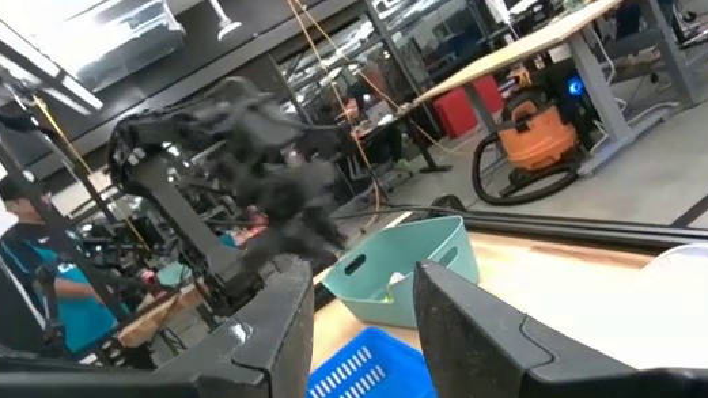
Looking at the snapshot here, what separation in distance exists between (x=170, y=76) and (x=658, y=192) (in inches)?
160.50

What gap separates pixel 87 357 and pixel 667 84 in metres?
3.79

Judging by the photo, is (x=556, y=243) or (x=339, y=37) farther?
(x=339, y=37)

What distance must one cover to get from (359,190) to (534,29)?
2.12 metres

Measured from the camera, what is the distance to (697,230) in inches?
15.83

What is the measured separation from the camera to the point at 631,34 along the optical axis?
2.82 m

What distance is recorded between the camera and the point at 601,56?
2887 millimetres

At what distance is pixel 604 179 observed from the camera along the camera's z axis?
256.3cm

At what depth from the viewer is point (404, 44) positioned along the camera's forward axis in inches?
190.73

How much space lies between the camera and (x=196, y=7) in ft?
14.27

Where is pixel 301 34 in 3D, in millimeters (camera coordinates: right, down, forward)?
(-554, -1703, 4602)

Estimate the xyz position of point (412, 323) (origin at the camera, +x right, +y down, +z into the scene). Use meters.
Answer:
(0.069, 0.148, 0.526)

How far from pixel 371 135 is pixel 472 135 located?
1230 mm

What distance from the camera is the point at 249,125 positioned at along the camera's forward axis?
1.599 ft

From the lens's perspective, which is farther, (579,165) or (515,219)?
(579,165)

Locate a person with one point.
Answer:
(80, 318)

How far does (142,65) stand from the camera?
424.0cm

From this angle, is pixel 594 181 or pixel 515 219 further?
pixel 594 181
